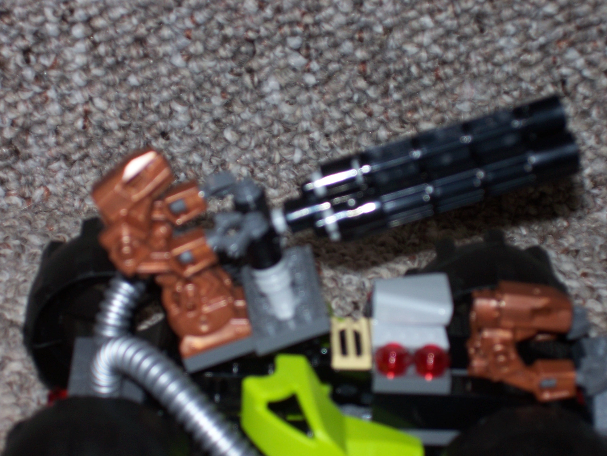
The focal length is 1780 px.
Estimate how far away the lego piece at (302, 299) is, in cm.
37.4
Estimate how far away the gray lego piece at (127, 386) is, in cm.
38.0
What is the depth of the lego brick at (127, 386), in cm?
38.0
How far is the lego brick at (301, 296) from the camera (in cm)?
37.4
